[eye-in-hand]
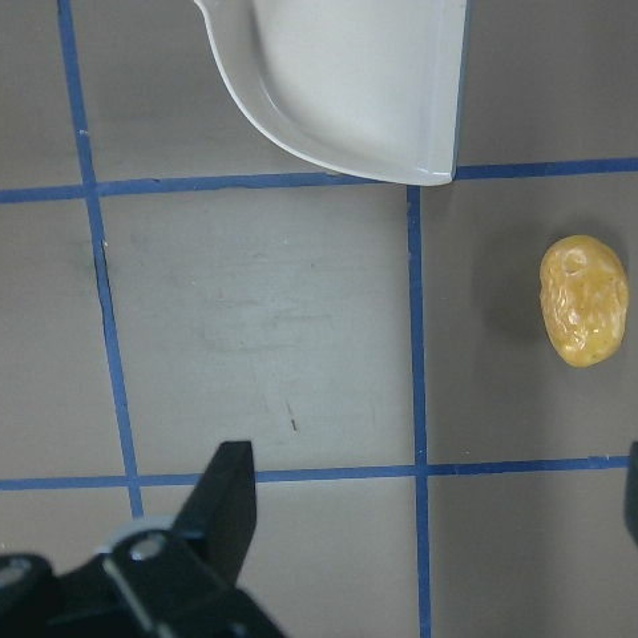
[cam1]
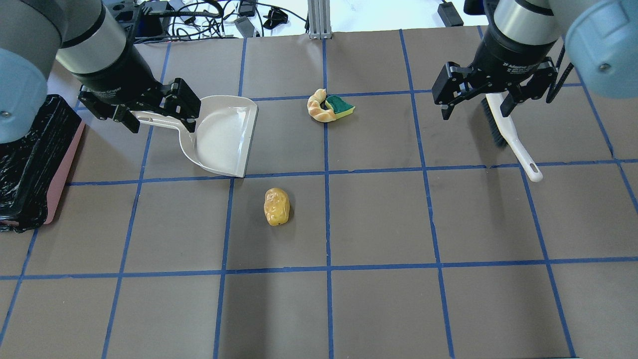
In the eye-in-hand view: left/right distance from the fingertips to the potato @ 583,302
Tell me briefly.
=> Around 11.2 centimeters right.
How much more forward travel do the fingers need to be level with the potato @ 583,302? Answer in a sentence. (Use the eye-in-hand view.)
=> It's 27.9 centimeters.
